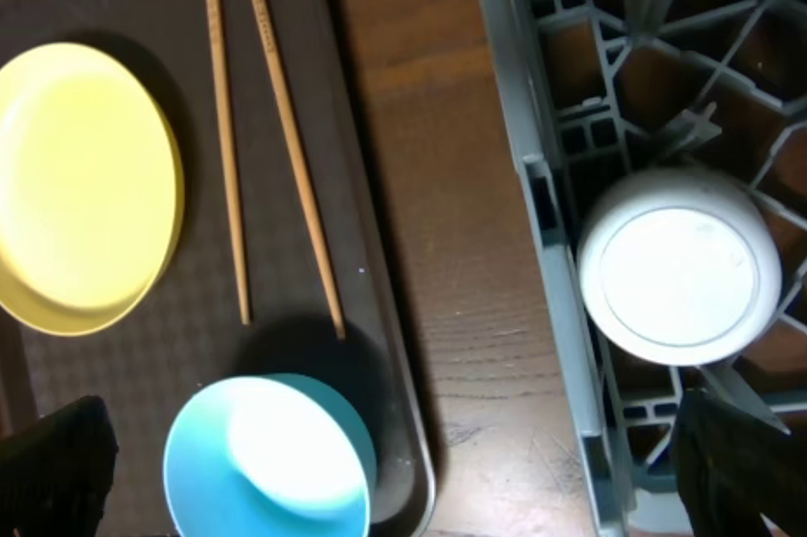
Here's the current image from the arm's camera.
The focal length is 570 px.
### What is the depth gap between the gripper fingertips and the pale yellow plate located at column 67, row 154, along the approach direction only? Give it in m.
Around 0.288 m forward.

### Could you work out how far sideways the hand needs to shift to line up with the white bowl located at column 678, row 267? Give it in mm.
Roughly 90 mm right.

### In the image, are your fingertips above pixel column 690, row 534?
Yes.

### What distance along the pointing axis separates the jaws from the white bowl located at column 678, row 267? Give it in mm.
81 mm in the pointing direction.

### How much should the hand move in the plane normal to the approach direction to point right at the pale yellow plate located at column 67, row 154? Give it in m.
It's 0.210 m left and 0.034 m down.

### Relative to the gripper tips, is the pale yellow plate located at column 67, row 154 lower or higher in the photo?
In the photo, the pale yellow plate located at column 67, row 154 appears higher than the gripper tips.

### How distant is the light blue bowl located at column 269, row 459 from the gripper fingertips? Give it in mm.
Something like 271 mm.

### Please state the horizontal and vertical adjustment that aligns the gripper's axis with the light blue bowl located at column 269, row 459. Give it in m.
It's 0.069 m left and 0.191 m down in the gripper's frame.

